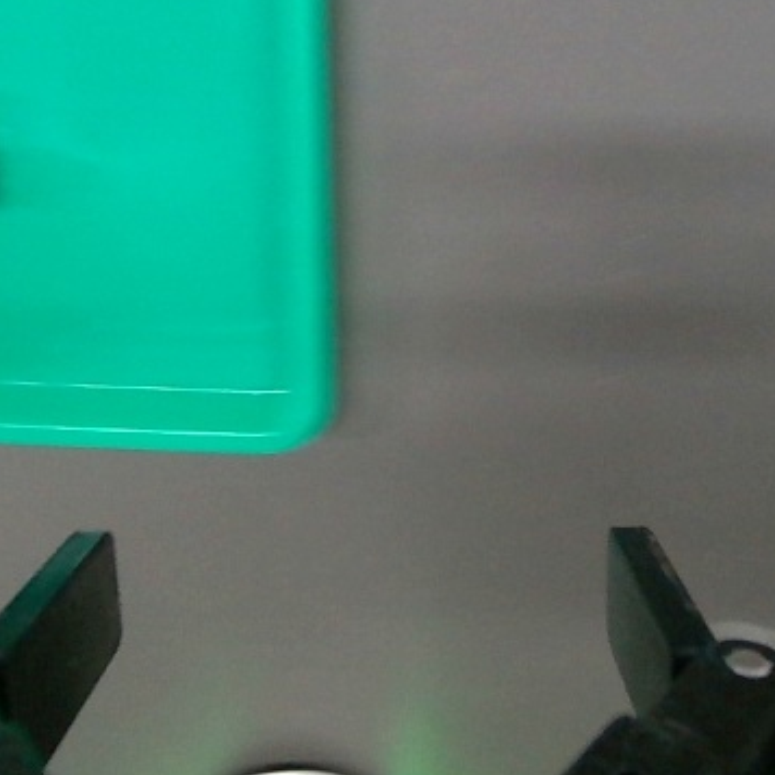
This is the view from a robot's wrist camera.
distance camera to the green tray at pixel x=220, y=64	42.7 centimetres
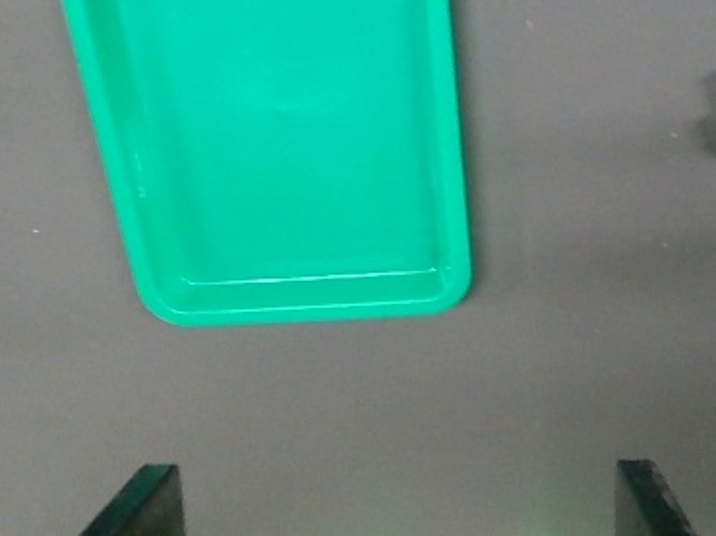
distance camera to the green tray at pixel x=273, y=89	55.2 centimetres
